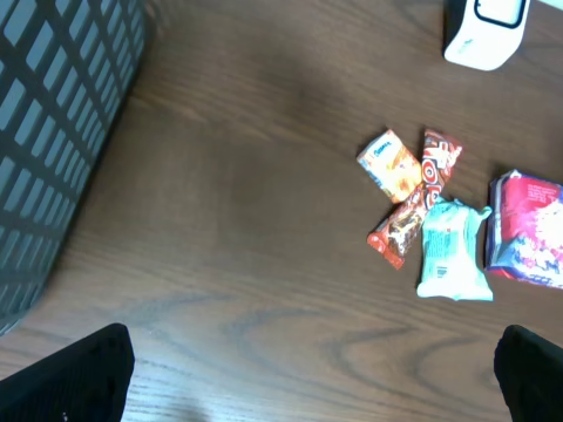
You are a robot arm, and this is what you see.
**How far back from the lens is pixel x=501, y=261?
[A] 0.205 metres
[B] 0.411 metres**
B

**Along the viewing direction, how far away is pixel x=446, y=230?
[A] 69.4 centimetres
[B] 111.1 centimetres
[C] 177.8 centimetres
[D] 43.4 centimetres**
D

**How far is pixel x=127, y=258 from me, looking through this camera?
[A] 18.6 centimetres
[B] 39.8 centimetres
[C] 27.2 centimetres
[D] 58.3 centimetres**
B

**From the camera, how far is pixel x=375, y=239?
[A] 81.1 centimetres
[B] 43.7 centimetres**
B

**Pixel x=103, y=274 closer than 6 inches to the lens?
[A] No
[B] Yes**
A

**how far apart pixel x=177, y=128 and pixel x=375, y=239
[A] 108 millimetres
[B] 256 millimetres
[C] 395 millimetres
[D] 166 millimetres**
B

